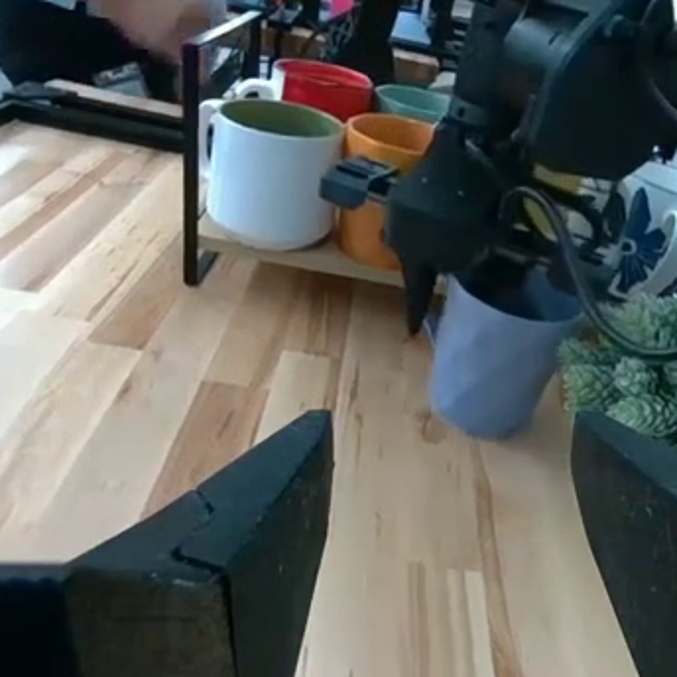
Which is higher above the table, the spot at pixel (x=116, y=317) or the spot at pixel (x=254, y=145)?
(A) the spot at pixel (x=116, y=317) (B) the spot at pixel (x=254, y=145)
B
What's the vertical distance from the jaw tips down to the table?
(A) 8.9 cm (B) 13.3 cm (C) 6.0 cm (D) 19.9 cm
D
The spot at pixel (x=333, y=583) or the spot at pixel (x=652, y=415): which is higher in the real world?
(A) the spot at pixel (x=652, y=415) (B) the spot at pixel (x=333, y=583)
A
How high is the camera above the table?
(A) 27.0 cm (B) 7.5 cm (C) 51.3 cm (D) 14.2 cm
A
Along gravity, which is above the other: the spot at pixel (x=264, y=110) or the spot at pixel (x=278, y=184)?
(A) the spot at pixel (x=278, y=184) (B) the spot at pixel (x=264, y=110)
B
